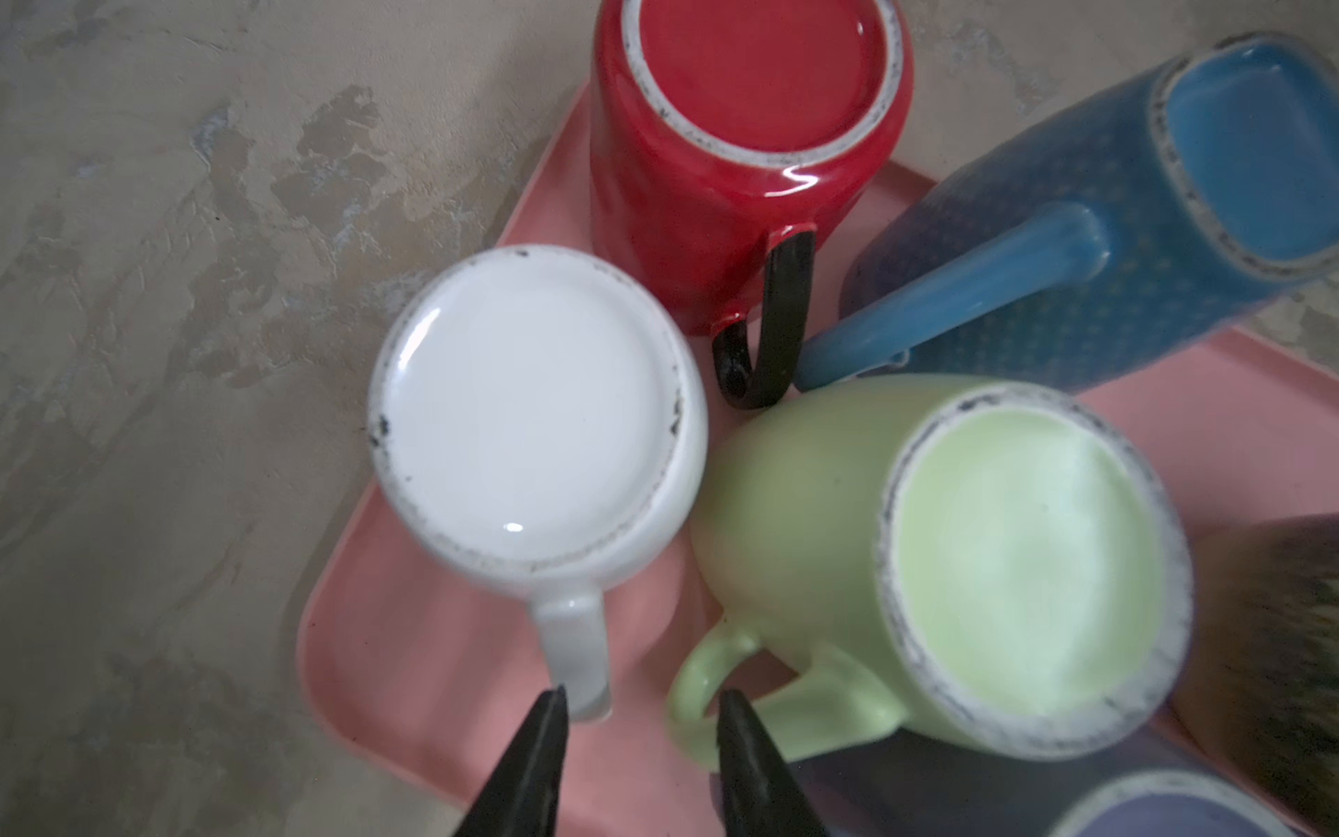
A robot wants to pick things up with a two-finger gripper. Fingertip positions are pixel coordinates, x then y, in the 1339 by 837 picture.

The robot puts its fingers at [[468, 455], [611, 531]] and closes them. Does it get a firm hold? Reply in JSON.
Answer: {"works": false, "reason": "too_narrow"}

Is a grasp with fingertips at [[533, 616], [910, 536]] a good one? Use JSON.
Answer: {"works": false, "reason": "slips"}

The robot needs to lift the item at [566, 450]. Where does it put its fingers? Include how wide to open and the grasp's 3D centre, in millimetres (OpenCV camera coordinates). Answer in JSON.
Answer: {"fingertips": [[470, 651], [635, 275]], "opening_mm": 86, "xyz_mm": [-19, 10, 106]}

